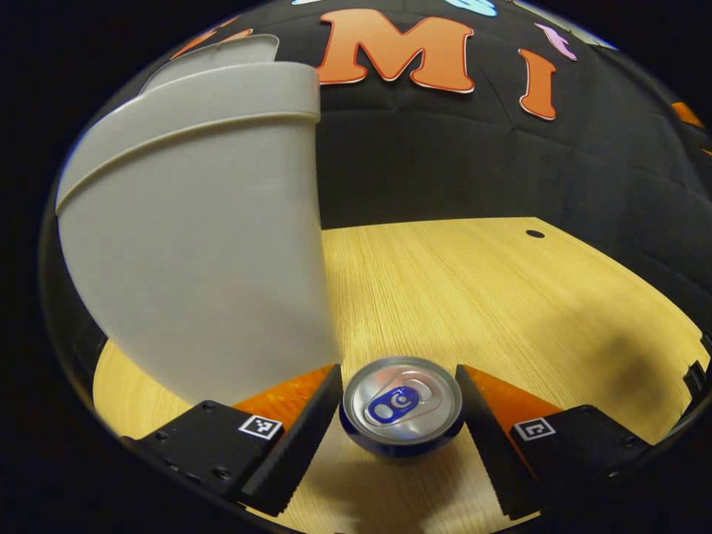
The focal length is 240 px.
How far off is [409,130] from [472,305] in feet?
1.384

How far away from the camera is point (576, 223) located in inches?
23.49

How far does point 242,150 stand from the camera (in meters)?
0.104

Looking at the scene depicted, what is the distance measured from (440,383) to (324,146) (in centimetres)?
50.1

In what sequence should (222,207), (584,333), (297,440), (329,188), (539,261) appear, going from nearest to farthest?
(297,440)
(222,207)
(584,333)
(539,261)
(329,188)

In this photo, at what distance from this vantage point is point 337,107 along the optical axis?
1.236ft

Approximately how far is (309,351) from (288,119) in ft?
0.640

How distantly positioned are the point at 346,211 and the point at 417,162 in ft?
0.699

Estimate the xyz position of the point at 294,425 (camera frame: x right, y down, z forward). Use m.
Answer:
(-0.031, 0.076, 0.079)

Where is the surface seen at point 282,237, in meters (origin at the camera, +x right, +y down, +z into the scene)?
(-0.046, -0.020, 0.142)

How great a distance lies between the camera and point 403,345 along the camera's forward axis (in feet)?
0.828

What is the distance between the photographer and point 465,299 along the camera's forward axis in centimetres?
31.2

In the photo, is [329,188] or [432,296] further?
[329,188]

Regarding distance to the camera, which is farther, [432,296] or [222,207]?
[432,296]

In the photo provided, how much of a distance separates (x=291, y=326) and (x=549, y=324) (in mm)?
315

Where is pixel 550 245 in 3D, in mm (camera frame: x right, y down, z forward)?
(469, -67, 435)

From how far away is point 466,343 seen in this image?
23.9cm

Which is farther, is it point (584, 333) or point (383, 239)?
point (383, 239)

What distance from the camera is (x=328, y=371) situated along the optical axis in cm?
13.8

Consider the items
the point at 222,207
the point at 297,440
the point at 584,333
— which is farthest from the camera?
the point at 584,333

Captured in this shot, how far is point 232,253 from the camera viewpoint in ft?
0.430

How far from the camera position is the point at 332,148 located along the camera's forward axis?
44.6 cm

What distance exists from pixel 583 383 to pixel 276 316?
0.326 meters
